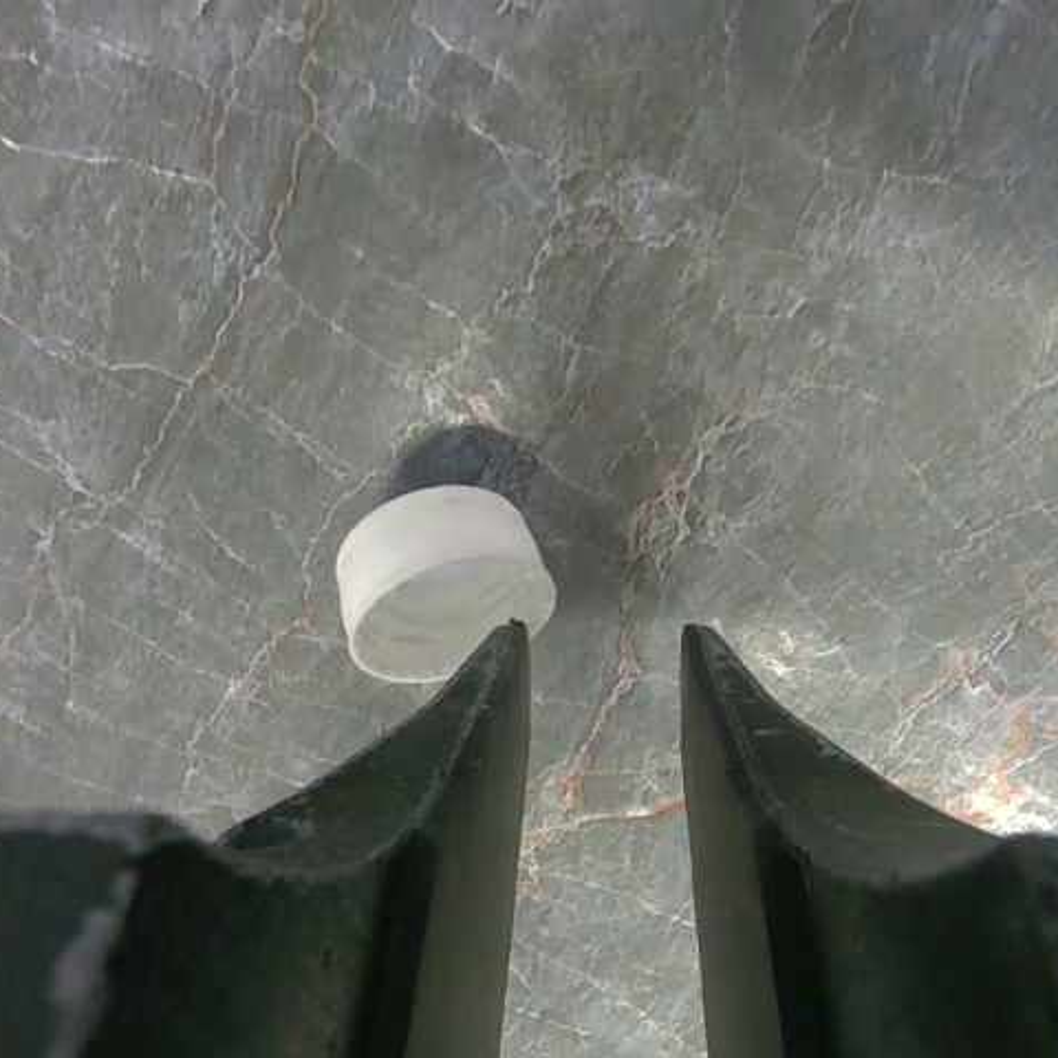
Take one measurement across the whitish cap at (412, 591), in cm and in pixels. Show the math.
Physical size ≈ 3.1 cm
Opposite edges: (343, 624), (532, 535)
Size in pixels = √((532 − 343)² + (624 − 535)²) = 209 px
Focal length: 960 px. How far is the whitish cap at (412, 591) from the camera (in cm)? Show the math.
Depth = focal length × physical size / size in pixels = 960 × 3.1 / 209 = 14.2 cm
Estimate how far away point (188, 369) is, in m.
0.147
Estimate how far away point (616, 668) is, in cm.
16.4
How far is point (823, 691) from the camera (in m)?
0.163
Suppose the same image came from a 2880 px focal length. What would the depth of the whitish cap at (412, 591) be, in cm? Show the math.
Depth = focal length × physical size / size in pixels = 2880 × 3.1 / 209 = 42.7 cm
